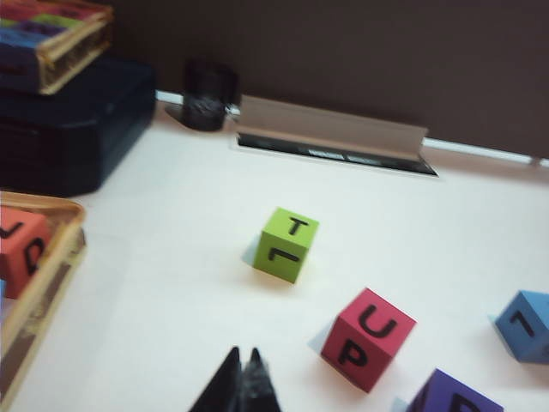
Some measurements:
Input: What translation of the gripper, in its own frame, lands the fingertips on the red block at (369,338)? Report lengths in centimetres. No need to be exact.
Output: Move 8 cm to the right, 15 cm down and 15 cm forward.
